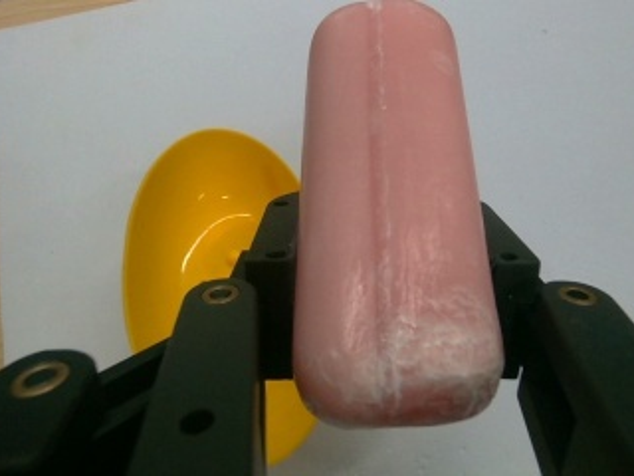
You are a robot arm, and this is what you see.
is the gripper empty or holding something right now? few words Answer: holding something
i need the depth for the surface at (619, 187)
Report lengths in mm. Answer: 229
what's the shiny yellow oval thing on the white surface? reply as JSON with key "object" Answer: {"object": "bowl-like dish"}
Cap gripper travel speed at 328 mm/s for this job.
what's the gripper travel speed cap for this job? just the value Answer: 328 mm/s
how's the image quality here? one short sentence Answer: The image is a bit soft and grainy, with fairly dull lighting.
